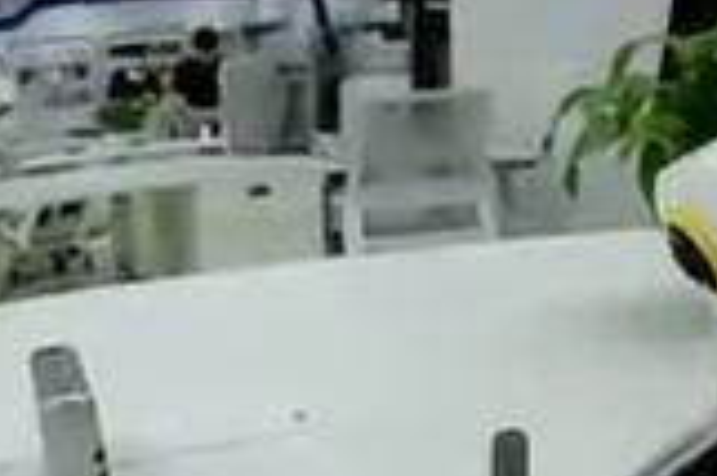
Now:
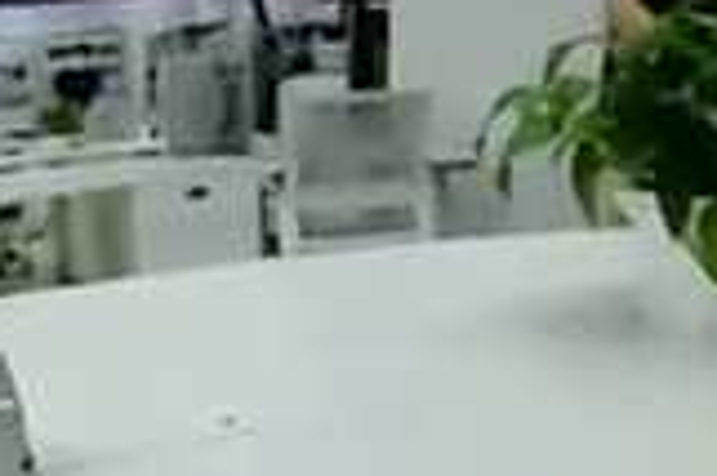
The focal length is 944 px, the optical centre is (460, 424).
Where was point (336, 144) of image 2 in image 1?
[398, 143]
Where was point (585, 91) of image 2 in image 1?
[649, 90]
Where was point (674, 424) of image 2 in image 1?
out of view
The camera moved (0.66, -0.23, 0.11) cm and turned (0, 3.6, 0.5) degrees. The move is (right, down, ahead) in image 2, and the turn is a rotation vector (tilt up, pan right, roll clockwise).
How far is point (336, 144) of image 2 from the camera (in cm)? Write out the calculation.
Match in image 1: (398, 143)
Lens distortion: too large to triangulate
Depth by eye ~ 279.4 cm
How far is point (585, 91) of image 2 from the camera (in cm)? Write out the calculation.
Match in image 1: (649, 90)
Lens distortion: too large to triangulate
Depth by eye ~ 79.5 cm
